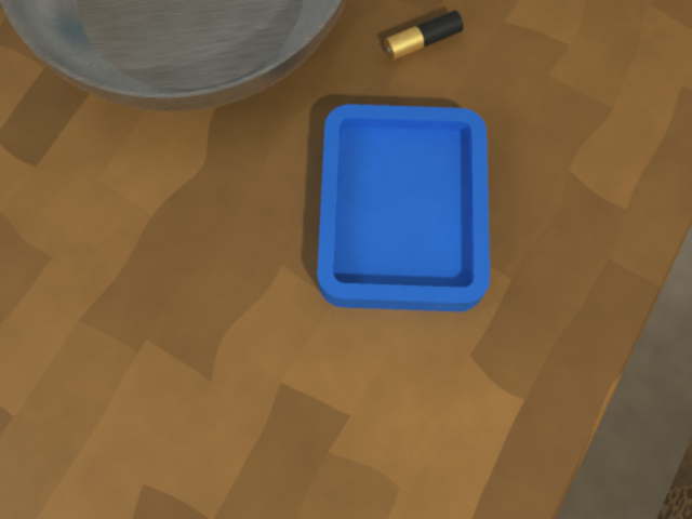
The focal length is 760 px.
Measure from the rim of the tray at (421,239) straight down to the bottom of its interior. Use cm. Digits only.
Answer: 1
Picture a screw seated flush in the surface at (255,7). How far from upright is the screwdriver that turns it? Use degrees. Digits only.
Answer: 0
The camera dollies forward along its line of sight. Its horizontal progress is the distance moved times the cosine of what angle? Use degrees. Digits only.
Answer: 72
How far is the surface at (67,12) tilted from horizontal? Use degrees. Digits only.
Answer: 32
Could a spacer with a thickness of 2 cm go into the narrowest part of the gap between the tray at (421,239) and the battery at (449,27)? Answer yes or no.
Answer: yes
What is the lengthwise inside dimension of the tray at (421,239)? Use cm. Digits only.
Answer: 10
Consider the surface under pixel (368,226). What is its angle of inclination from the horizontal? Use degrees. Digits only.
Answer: 0
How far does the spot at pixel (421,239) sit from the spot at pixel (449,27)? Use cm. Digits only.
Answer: 14
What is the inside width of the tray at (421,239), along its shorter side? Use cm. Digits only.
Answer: 8
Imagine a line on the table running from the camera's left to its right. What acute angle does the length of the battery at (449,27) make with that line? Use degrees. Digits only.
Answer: 25
